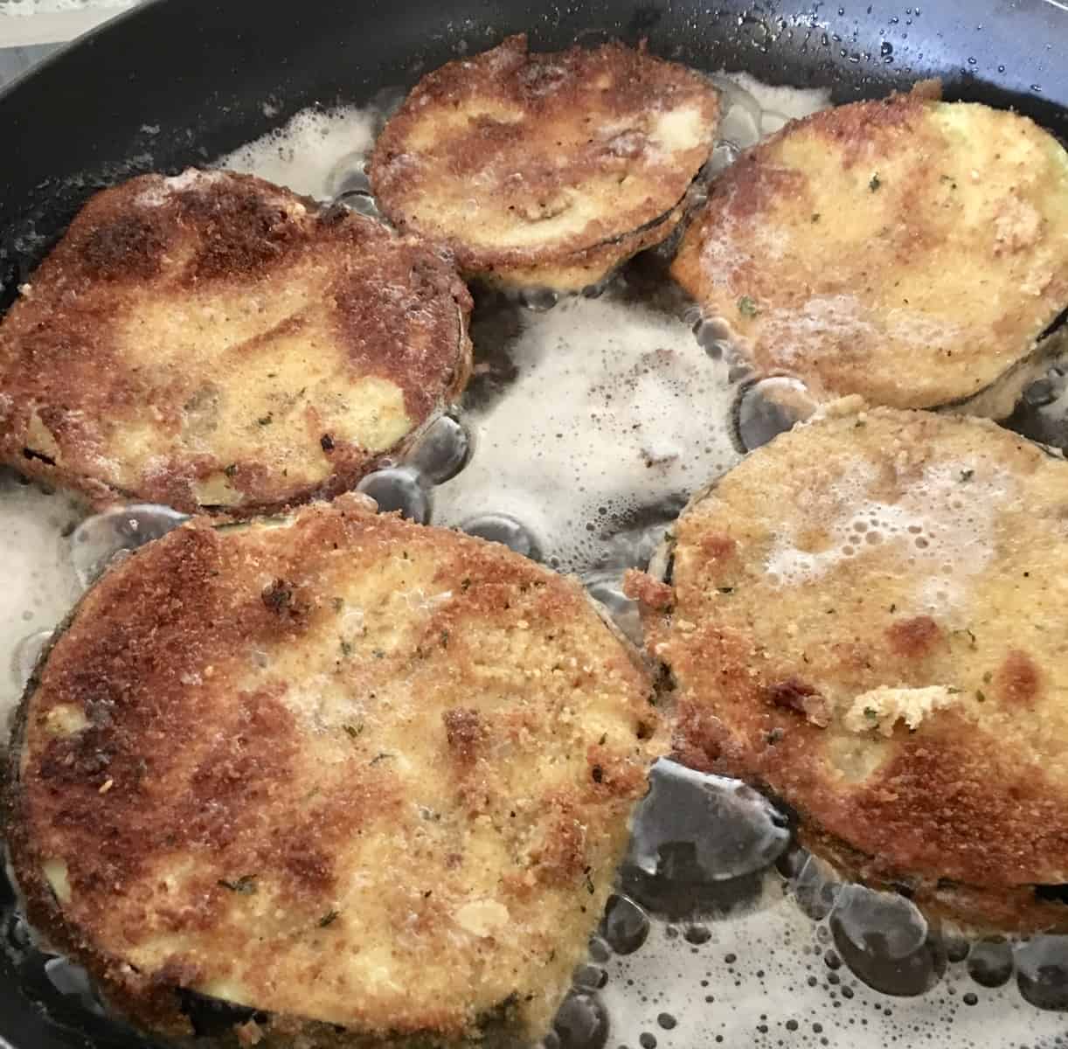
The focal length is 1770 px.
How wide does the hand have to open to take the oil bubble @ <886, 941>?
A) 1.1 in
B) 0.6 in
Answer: B)
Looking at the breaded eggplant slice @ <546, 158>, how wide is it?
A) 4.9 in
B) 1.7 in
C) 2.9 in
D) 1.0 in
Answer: C)
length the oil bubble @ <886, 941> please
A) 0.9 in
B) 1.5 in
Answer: A)
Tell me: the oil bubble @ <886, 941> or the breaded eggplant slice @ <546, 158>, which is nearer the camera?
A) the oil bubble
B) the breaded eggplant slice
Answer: A)
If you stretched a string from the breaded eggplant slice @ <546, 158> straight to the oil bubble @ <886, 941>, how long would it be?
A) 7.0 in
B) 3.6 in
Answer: A)
